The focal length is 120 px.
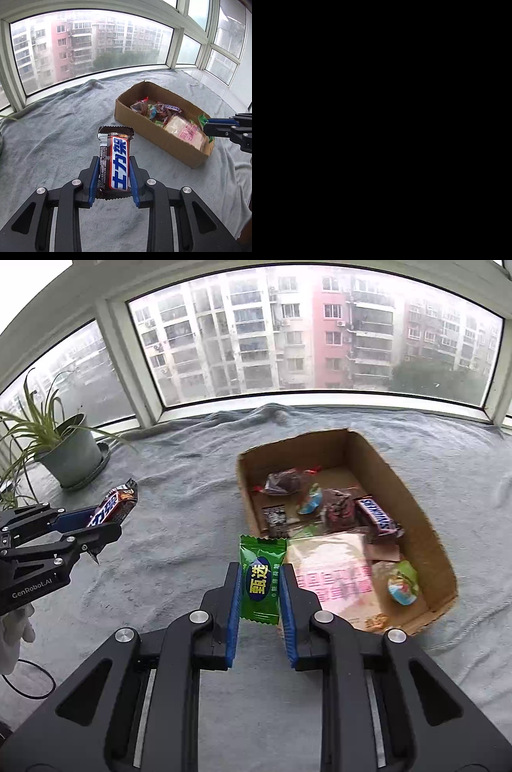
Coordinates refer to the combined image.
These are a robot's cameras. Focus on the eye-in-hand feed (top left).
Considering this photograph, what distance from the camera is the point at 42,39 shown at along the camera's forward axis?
0.755 feet

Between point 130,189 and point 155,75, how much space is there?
1.986 feet

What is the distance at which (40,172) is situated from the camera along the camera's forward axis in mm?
186

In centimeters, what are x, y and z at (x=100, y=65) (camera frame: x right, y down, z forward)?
(-10.2, -25.8, 45.2)

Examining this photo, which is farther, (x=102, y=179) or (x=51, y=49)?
(x=51, y=49)

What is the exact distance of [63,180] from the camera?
18.9cm

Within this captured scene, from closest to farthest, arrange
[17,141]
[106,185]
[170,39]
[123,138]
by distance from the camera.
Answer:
[106,185] → [123,138] → [17,141] → [170,39]

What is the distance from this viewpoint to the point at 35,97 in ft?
1.049

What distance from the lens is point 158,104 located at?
341 millimetres

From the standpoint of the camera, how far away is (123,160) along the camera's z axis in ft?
0.354

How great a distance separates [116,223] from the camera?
153mm

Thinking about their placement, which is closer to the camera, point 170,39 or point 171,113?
point 171,113

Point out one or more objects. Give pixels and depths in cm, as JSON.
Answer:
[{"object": "green candy", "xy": [202, 119], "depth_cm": 16.1}, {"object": "brown chocolate bar", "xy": [115, 161], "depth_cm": 10.6}, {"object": "grey blanket", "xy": [48, 136], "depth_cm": 24.3}, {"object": "pink-printed packet", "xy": [185, 132], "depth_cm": 25.7}, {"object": "open cardboard box", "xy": [154, 128], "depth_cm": 24.5}]

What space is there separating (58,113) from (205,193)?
442mm

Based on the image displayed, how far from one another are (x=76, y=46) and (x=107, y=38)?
13.2 cm

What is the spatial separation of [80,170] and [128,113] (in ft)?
0.522

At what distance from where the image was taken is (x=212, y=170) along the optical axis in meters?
0.245

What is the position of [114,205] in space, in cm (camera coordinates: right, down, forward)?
(-1.7, 14.0, 17.5)
